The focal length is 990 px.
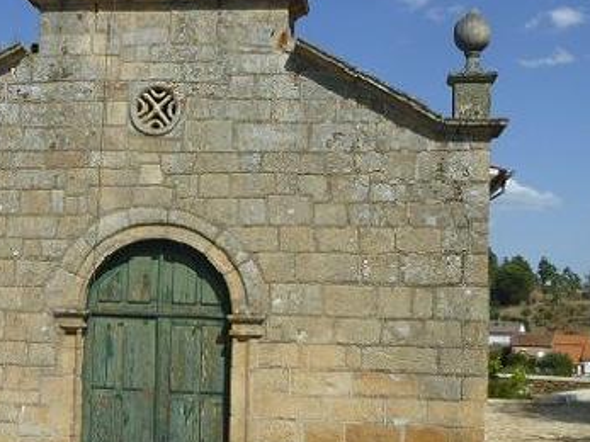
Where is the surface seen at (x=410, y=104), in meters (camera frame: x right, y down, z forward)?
(1.19, -1.22, 10.65)

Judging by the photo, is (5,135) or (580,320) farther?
(580,320)

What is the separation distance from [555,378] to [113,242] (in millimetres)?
20054

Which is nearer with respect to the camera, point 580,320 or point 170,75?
point 170,75

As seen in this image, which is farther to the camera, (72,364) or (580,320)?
(580,320)

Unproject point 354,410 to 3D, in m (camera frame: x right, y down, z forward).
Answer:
(0.61, 1.98, 10.55)

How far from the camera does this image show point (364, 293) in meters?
10.7

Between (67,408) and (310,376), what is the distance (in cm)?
267

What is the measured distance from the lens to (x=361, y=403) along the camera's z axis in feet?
34.6

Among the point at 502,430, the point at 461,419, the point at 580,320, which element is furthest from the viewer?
the point at 580,320

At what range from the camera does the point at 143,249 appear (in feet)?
35.8

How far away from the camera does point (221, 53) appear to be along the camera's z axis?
36.1 ft

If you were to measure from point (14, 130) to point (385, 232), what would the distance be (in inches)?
170

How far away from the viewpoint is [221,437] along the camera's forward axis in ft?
35.2

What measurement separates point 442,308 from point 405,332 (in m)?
0.45

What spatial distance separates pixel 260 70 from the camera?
10956mm

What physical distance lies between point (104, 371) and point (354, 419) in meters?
2.75

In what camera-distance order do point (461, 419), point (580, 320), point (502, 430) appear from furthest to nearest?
point (580, 320) → point (502, 430) → point (461, 419)

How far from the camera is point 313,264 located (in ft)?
35.2

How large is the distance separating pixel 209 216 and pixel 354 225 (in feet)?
5.09

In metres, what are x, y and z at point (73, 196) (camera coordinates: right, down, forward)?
(-2.47, -0.28, 10.90)

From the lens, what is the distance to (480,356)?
10401 mm

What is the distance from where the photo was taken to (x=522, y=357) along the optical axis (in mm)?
38168
